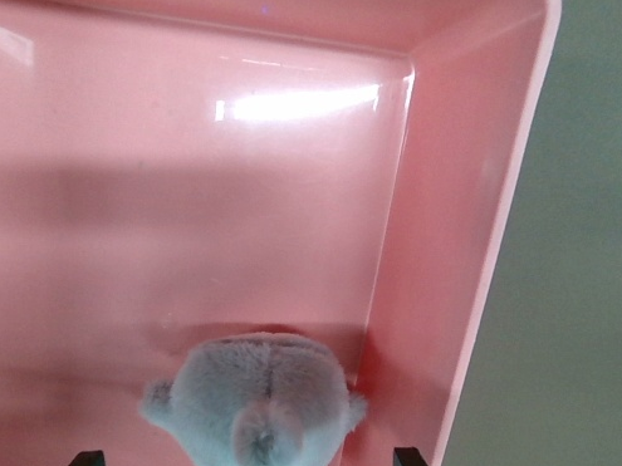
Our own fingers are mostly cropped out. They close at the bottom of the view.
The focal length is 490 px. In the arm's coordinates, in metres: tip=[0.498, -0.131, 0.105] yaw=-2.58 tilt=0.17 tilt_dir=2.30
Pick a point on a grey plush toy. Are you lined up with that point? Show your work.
Grey plush toy: at (260, 410)
Going straight down, the gripper lands at: (251, 411)
Gap right in the image ~ 0.004 m
Gap up in the image ~ 0.000 m
Image right, in the arm's axes = (cos(yaw), sin(yaw)) = (cos(-2.58), sin(-2.58)) = (-0.846, -0.533)
Image up, in the arm's axes = (-sin(yaw), cos(yaw)) = (0.533, -0.846)
Move = gap right * image right + gap up * image up = 0.004 * (-0.846, -0.533) + 0.000 * (0.533, -0.846) = (-0.003, -0.002) m
Goal = tip + move = (0.498, -0.131) + (-0.003, -0.002) = (0.495, -0.133) m
Length of the move = sqrt((-0.003)**2 + (-0.002)**2) = 0.004 m
Lined up (within 0.02 m)? 0.004 < 0.02, so yes
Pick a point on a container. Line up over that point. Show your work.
Container: at (132, 171)
Going straight down, the gripper lands at: (251, 411)
Gap right in the image ~ -0.058 m
Gap up in the image ~ 0.088 m
Image right, in the arm's axes = (cos(yaw), sin(yaw)) = (cos(-2.58), sin(-2.58)) = (-0.846, -0.533)
Image up, in the arm's axes = (-sin(yaw), cos(yaw)) = (0.533, -0.846)
Move = gap right * image right + gap up * image up = -0.058 * (-0.846, -0.533) + 0.088 * (0.533, -0.846) = (0.096, -0.044) m
Goal = tip + move = (0.498, -0.131) + (0.096, -0.044) = (0.594, -0.175) m
Length of the move = sqrt(0.096**2 + (-0.044)**2) = 0.106 m
Lined up to begin with (within 0.02 m)? 0.106 >= 0.02, so no
